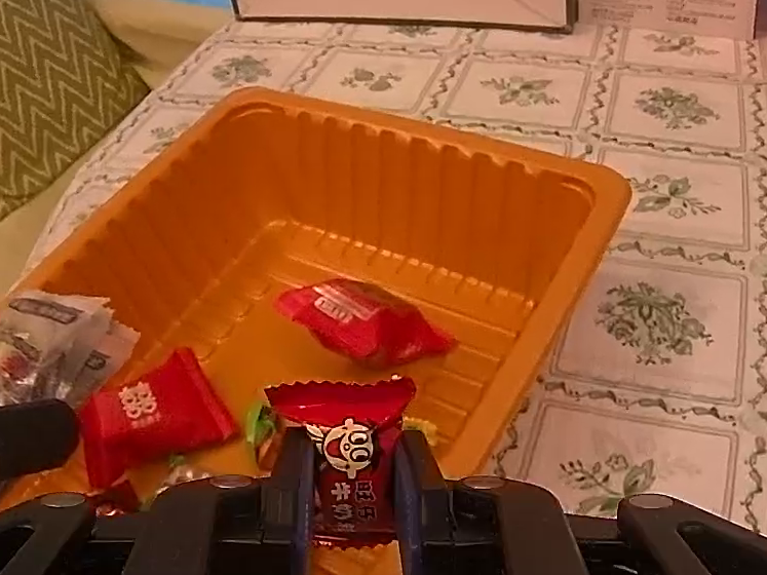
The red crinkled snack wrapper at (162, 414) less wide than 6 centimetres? Yes
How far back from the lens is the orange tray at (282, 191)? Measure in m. Roughly 0.405 metres
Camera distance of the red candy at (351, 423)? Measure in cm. Roughly 13.6 centimetres
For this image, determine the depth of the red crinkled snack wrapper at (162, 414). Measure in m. Roughly 0.302 metres
